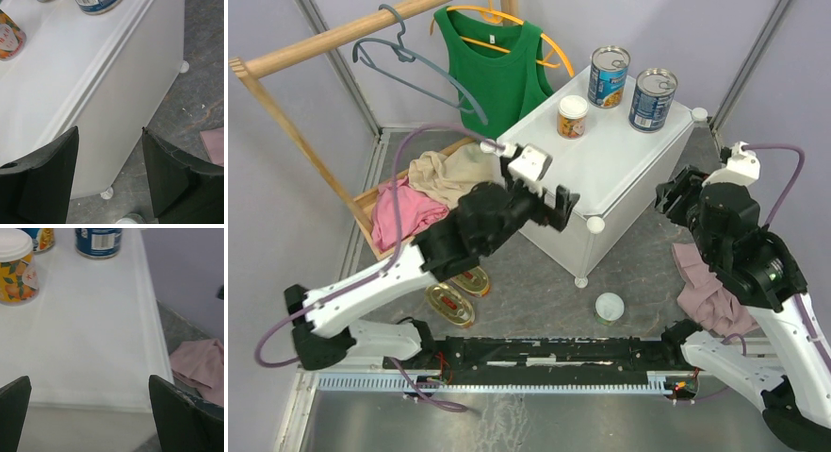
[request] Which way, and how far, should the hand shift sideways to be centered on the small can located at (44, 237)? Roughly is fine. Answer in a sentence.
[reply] Centering the tool tip on the small can located at (44, 237) calls for a sideways translation of 74 millimetres left.
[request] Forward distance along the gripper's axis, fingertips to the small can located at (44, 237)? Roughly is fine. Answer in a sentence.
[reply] Only counting the approach direction, the small can located at (44, 237) is forward of the fingertip plane by 287 millimetres.
